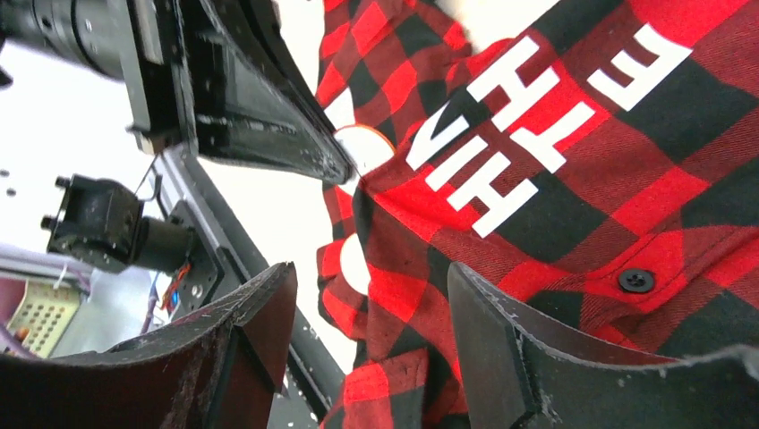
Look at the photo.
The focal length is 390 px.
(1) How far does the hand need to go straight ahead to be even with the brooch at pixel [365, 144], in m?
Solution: 0.078
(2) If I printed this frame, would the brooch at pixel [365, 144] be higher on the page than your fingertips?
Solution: yes
